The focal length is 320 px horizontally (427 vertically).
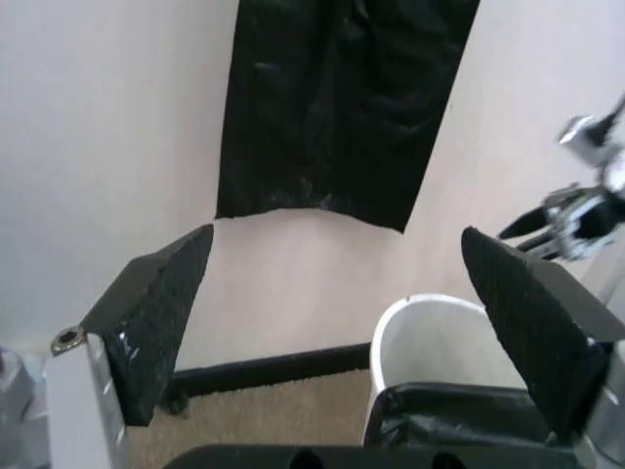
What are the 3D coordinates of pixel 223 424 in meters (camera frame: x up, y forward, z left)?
(-0.251, 0.564, 0.157)

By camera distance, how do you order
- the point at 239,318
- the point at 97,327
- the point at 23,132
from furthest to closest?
the point at 239,318 > the point at 23,132 > the point at 97,327

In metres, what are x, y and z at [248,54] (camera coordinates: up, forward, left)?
(0.146, 0.336, 0.067)

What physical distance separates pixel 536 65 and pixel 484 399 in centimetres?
46.6

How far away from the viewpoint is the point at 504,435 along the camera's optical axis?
0.310 metres

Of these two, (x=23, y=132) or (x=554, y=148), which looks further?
(x=554, y=148)

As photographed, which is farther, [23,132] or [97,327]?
[23,132]

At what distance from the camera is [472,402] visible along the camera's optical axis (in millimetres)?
317

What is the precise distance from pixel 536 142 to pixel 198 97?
0.620 meters

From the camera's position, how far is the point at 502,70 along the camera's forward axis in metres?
0.529

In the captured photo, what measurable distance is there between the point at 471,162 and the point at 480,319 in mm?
238

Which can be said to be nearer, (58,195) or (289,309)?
(58,195)

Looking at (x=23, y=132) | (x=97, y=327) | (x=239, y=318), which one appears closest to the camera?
(x=97, y=327)

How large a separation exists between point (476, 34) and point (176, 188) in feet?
1.589

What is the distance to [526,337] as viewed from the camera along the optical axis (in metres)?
0.090

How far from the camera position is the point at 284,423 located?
0.588 m

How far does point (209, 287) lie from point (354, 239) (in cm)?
25.6

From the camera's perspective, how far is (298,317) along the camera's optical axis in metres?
0.602

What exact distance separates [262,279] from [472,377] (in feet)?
1.140

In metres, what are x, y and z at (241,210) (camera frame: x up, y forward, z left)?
(0.027, 0.424, 0.093)

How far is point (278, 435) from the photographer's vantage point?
1.872ft

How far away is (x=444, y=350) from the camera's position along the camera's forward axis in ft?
1.569

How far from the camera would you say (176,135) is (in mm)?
415
